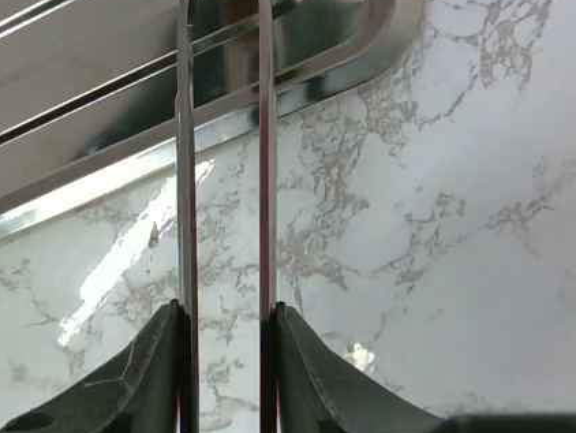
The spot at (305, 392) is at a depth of 3.5 inches.
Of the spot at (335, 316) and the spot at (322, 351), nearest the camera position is the spot at (322, 351).
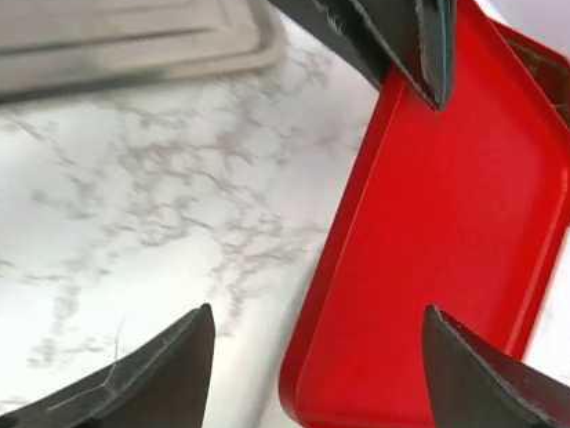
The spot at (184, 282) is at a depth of 15.0 inches.
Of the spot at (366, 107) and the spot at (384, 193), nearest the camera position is the spot at (384, 193).
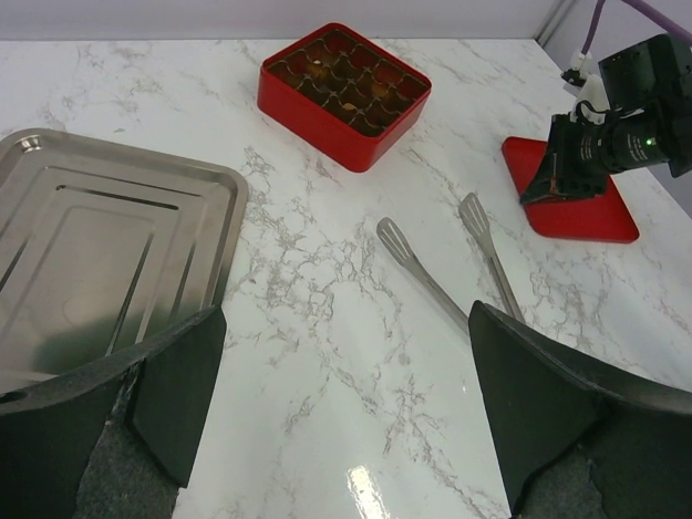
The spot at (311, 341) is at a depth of 17.1 inches.
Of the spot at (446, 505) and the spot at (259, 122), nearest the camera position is the spot at (446, 505).
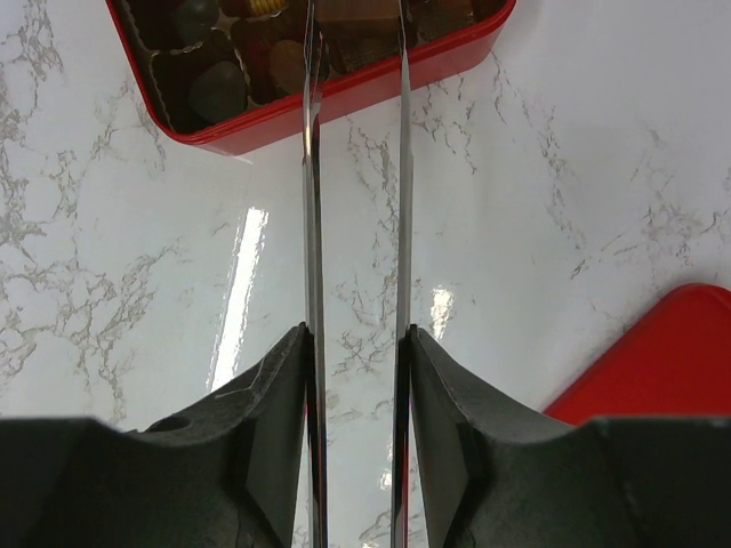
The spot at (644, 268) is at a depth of 10.3 inches.
